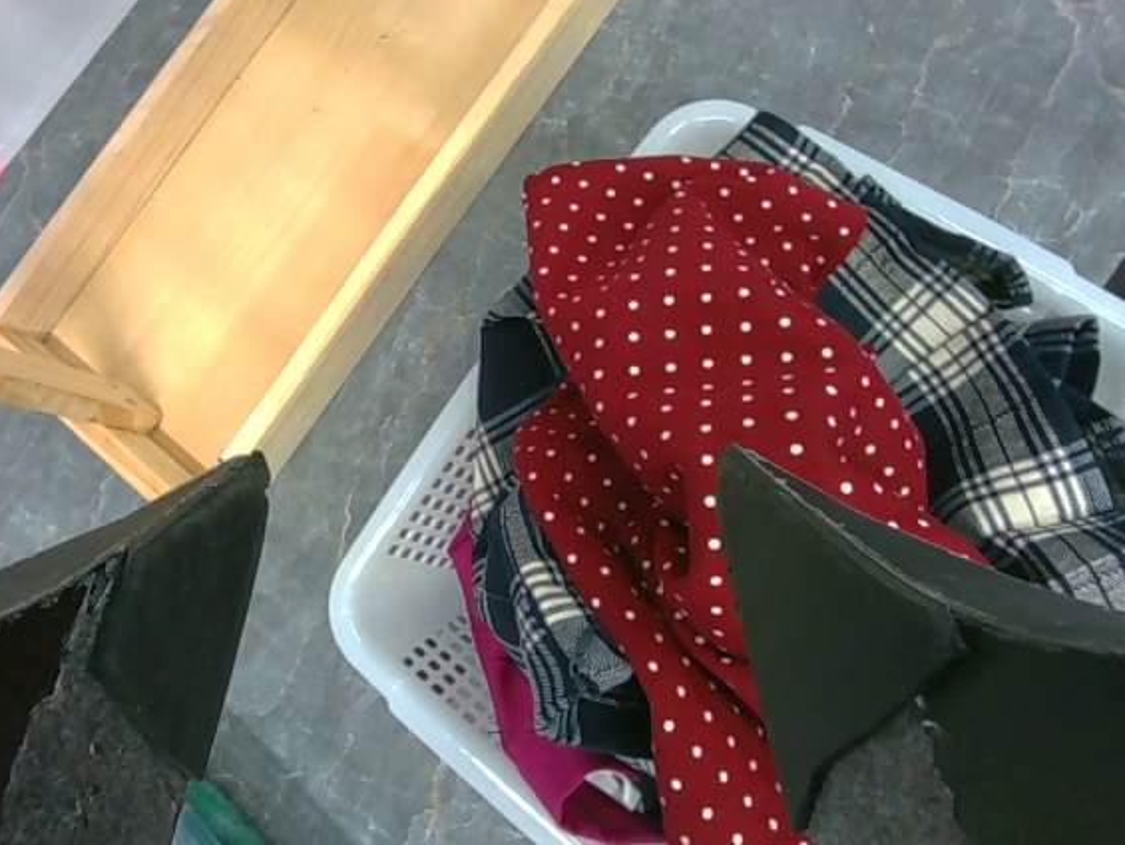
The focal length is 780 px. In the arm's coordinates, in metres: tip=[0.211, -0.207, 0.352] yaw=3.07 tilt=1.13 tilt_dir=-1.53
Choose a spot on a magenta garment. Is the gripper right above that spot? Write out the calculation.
Magenta garment: pixel (556, 770)
Spot straight below the gripper: (594, 514)
Error right in the picture: about -0.027 m
Error up in the picture: about -0.107 m
Picture right, in the arm's axes = (cos(yaw), sin(yaw)) = (cos(3.07), sin(3.07)) = (-0.997, 0.072)
Picture up, in the arm's axes = (-sin(yaw), cos(yaw)) = (-0.072, -0.997)
Move = error right * picture right + error up * picture up = -0.027 * (-0.997, 0.072) + (-0.107) * (-0.072, -0.997) = (0.035, 0.105) m
Target = tip + move = (0.211, -0.207) + (0.035, 0.105) = (0.246, -0.102) m
Distance to move = sqrt(0.035^2 + 0.105^2) = 0.111 m
Lined up (within 0.02 m)? 0.111 >= 0.02, so no
